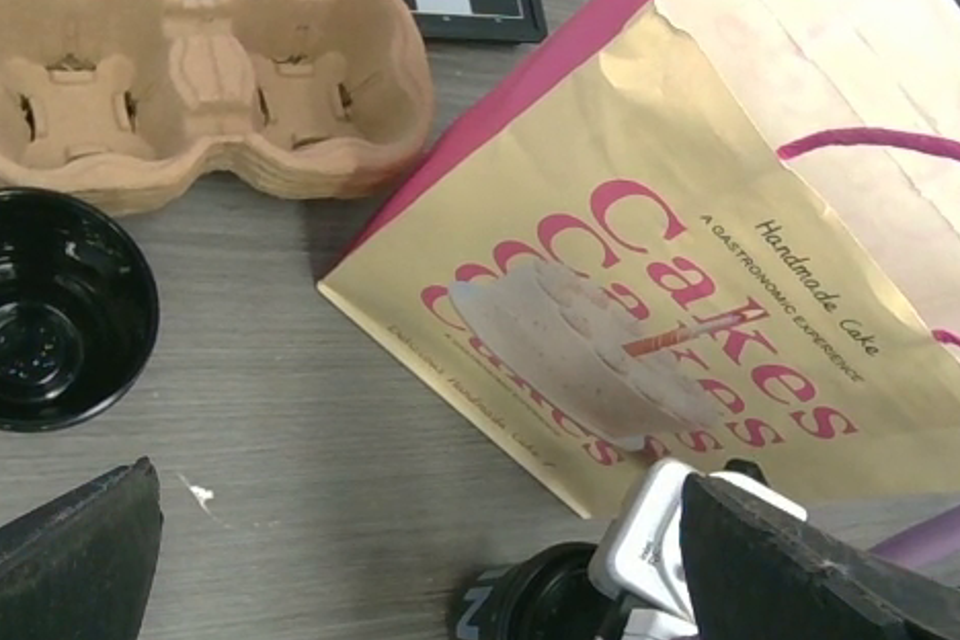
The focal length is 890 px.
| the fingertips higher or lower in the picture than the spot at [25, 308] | Lower. |
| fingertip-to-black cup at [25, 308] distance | 12.2 in. |
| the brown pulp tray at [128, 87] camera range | 16.3 in. |
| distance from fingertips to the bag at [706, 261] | 7.2 in. |
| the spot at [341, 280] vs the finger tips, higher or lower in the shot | Higher. |
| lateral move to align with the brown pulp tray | Left: 5.5 in. |
